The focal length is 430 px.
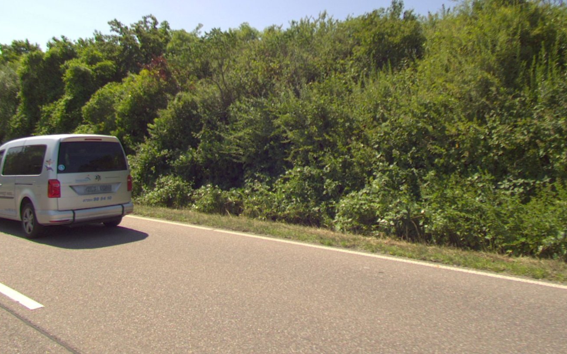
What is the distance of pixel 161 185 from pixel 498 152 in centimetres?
655

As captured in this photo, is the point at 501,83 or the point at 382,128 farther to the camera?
the point at 382,128

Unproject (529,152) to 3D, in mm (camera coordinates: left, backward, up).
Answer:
(-4621, -8412, 468)

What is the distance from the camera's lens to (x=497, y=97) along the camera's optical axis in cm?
946

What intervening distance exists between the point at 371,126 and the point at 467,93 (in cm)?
223

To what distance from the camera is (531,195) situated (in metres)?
8.36

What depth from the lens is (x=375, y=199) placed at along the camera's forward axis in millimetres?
9602

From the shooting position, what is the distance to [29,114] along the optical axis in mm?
24983

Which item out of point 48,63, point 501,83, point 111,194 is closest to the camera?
point 111,194

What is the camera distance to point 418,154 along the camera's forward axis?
384 inches

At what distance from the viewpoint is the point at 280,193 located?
11.5 m

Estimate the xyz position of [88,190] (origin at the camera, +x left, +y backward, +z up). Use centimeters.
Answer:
(285, -622, -20)

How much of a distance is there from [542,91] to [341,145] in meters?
4.35

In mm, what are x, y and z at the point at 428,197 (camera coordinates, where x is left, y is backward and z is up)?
(-2949, -9046, -391)

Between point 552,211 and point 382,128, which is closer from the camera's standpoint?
point 552,211

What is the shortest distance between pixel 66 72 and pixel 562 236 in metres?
25.6

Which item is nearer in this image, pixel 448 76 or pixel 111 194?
pixel 111 194

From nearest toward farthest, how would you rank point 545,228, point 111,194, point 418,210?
point 111,194 < point 545,228 < point 418,210

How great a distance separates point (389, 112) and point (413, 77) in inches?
71.4

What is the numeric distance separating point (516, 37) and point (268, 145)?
6321 mm

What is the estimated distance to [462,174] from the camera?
9.38m

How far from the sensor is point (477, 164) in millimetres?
9061

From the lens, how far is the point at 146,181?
6.30m
